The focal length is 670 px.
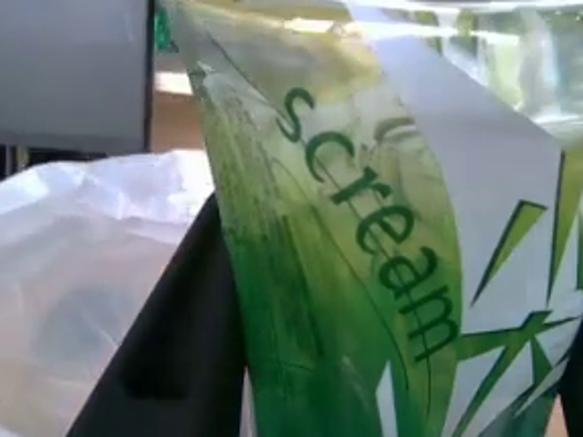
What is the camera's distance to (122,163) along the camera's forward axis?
1.437ft

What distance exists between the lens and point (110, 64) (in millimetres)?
635

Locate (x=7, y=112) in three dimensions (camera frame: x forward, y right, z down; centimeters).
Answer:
(67.7, -27.7, -10.4)

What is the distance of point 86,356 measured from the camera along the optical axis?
0.47 metres

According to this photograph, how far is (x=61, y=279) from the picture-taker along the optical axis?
17.81 inches

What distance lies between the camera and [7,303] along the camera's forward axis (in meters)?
0.42

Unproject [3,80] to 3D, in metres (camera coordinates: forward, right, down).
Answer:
(0.674, -0.280, -0.135)

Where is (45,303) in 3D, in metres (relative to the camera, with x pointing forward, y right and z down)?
(0.454, -0.161, 0.057)

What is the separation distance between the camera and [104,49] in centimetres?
63.6

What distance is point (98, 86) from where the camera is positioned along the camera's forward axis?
643mm

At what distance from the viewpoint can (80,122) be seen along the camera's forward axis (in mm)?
654

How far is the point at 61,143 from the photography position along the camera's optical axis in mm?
663
